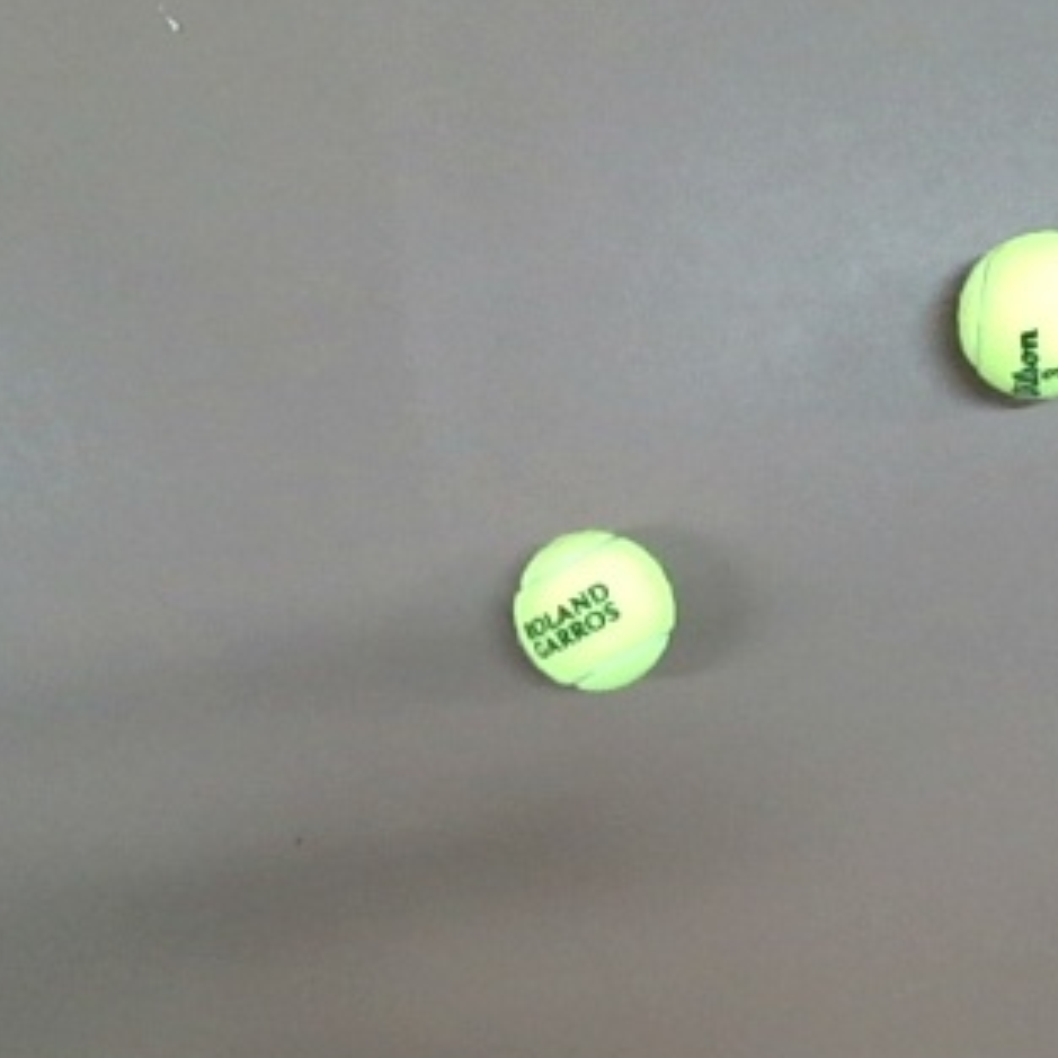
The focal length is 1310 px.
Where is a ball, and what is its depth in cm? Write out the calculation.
Pixel: (1046, 299)
Endpoints: (1042, 234), (1042, 397)
Size in the image = 397 − 234 = 163 px
True size ≈ 6.4 cm
Distance from the camera = focal length × true size / size in the image = 1310 × 6.4 / 163 = 51.4 cm
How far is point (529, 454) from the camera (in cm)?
58.7
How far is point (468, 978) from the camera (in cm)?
63.6
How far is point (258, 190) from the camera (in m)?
0.563
